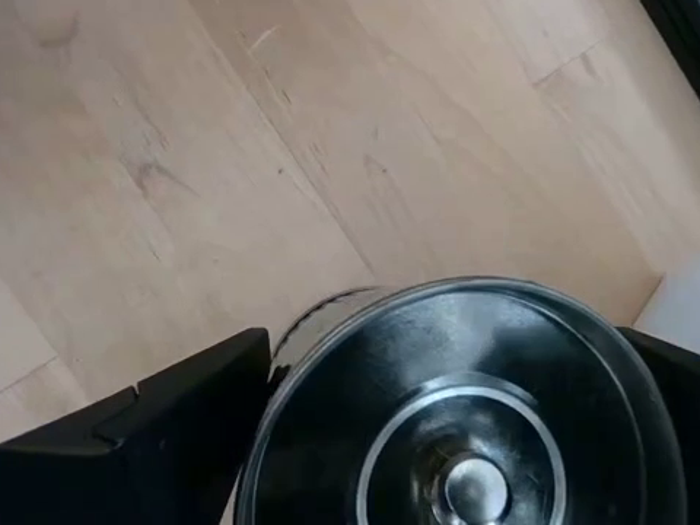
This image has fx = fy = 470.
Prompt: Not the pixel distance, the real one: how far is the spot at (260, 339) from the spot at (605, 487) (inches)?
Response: around 2.9 in

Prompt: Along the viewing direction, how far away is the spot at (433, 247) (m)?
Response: around 0.167 m

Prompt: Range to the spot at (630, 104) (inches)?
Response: around 7.2 in

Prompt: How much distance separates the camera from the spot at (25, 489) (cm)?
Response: around 4.8 cm

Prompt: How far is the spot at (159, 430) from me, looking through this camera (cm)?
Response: around 6.9 cm

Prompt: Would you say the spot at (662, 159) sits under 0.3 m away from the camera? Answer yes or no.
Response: yes

